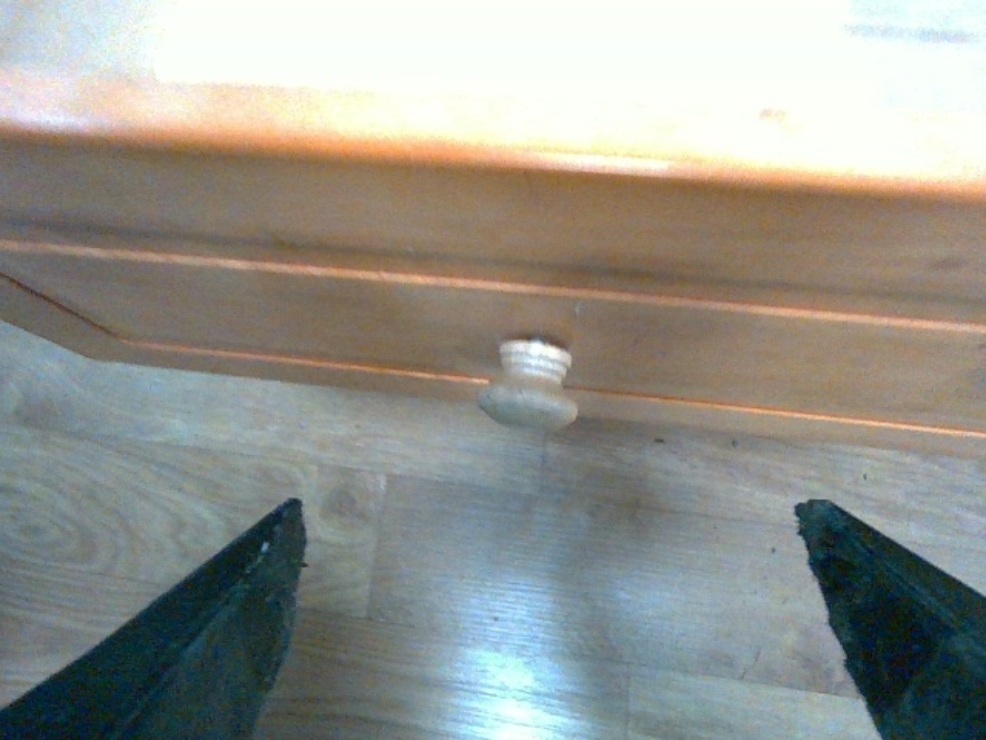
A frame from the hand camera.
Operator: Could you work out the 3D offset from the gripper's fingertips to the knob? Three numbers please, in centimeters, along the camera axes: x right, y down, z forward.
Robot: -0.1, -1.8, 3.8
